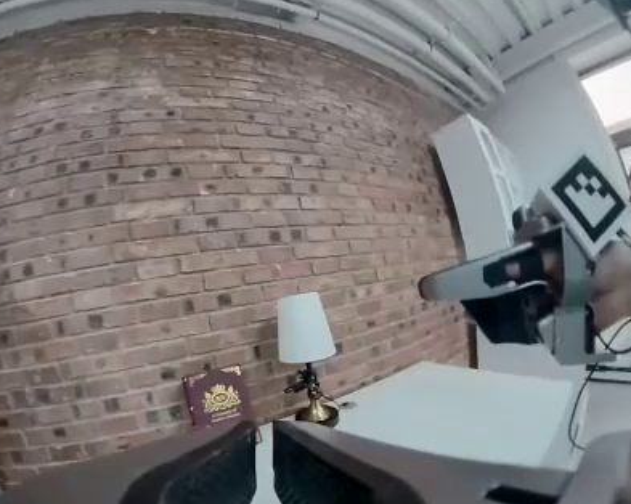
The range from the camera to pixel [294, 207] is 849 millimetres.
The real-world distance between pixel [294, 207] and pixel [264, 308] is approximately 366 millimetres.
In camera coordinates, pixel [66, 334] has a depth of 388 millimetres.
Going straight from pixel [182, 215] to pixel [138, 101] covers 466 millimetres.
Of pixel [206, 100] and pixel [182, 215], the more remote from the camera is pixel [206, 100].
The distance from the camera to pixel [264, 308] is 702 millimetres.
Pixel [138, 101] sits 644 millimetres from the camera.
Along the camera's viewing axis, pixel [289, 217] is 829 millimetres out.
